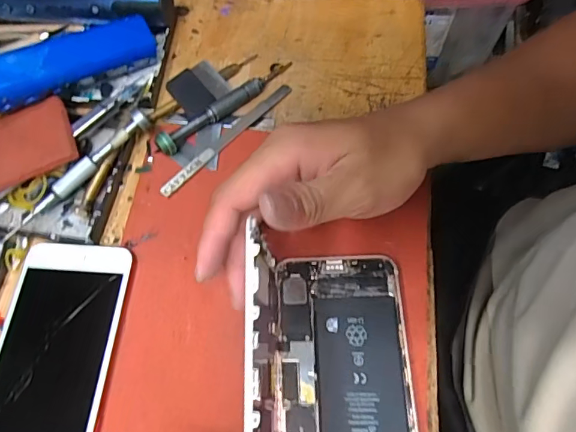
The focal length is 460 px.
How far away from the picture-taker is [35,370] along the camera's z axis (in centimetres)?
35.2

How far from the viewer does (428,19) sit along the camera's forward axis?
47.3 cm

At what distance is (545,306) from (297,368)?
172 mm

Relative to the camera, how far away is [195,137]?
34.5 centimetres

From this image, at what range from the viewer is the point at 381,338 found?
0.277m

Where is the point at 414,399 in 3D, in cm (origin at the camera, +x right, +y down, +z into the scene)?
(7.1, 10.4, 26.5)

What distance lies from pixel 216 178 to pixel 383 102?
14.0cm

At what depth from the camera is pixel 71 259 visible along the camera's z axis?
303 mm

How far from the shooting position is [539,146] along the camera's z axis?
33.7 centimetres

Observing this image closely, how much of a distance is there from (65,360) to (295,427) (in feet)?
0.689

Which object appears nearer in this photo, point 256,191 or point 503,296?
point 256,191

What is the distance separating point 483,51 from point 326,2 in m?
0.225

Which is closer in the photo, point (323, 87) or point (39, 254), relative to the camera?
point (39, 254)

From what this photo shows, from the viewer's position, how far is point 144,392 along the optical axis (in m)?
0.272

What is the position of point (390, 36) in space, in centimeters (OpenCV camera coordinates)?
(8.3, -14.7, 38.4)

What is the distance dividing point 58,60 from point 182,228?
0.148 meters

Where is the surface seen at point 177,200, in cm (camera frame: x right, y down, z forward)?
(-7.7, -1.1, 32.2)

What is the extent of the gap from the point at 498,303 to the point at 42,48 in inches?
15.49

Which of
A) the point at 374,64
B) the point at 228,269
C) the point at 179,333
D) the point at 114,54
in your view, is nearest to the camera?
the point at 228,269

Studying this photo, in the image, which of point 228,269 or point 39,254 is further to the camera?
point 39,254

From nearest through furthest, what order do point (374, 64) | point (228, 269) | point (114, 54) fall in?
point (228, 269) → point (114, 54) → point (374, 64)

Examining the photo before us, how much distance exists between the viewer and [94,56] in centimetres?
33.0

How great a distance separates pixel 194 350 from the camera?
0.283 metres
